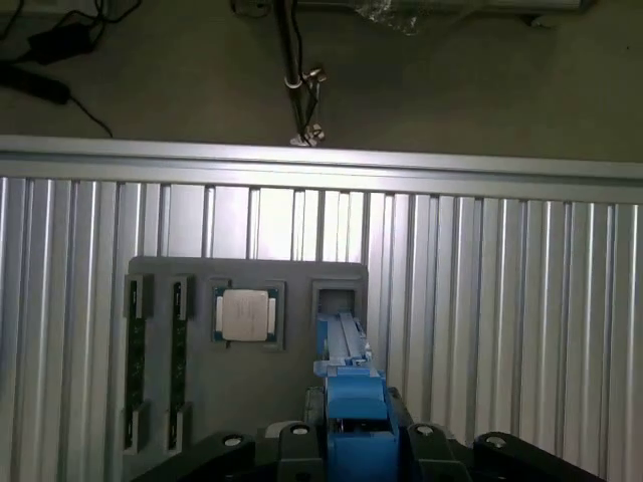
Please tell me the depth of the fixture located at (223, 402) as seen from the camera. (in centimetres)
The camera is 33.5cm from the fixture located at (223, 402).
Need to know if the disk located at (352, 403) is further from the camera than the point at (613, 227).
no
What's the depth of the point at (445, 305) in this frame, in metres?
The camera is 0.349m from the point at (445, 305).
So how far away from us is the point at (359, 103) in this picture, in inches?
Approximately 46.4in.
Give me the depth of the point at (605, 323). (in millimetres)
Estimated at 351mm.
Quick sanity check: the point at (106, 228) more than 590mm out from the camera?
no
